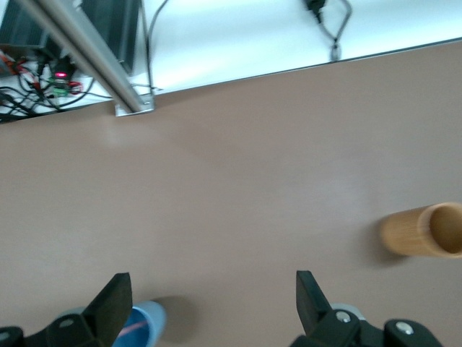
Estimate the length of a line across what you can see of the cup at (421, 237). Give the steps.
Real span ≈ 7.6 cm
Endpoints: (421, 207), (421, 255)
Span in pixels = 255 − 207 = 48 px
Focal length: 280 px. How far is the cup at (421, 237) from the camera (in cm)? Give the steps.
Depth = focal length × real span / span in pixels = 280 × 7.6 / 48 = 44.3 cm
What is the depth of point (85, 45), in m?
0.40
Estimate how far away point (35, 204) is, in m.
0.58
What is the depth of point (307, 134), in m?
0.58
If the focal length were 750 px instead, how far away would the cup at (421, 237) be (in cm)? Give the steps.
Depth = focal length × real span / span in pixels = 750 × 7.6 / 48 = 118.8 cm
